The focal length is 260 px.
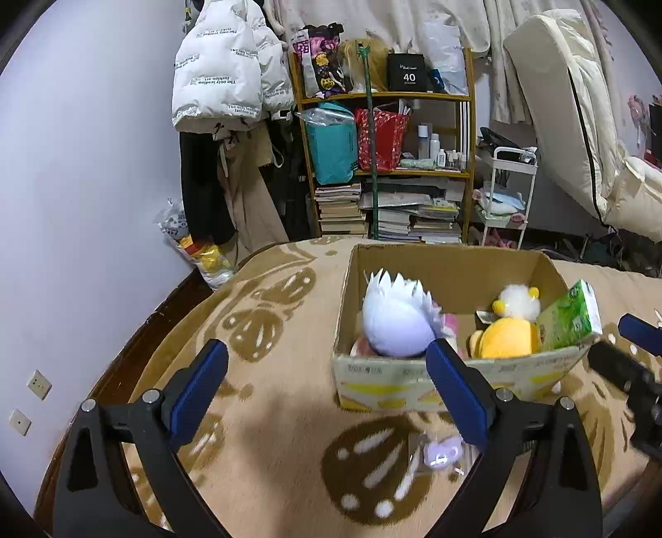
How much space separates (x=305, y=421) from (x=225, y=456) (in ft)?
0.325

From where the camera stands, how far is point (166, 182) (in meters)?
0.923

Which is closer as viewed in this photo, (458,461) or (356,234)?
(458,461)

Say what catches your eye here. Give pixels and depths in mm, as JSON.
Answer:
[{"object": "beige patterned blanket", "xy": [269, 455], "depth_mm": 203}, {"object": "open cardboard box", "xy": [414, 381], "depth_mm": 176}, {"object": "white-haired plush doll", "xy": [395, 317], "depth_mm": 156}]

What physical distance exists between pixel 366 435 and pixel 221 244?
97.3 cm

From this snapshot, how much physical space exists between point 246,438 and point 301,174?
1.061m

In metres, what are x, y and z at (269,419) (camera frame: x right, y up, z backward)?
(-0.063, -0.161, -0.238)

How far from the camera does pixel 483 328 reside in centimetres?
28.6

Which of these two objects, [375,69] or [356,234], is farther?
[356,234]

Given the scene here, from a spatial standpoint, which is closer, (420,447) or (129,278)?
(420,447)

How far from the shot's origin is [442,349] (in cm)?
9.7

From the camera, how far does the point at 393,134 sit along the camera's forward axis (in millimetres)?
856

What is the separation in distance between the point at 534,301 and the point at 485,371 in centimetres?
15.2

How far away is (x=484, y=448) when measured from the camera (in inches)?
1.94

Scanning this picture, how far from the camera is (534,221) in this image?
44.09 inches

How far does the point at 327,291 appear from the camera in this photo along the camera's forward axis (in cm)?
40.6

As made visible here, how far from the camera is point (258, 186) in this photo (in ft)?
3.209

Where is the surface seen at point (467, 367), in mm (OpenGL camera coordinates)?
(53, -37, -82)
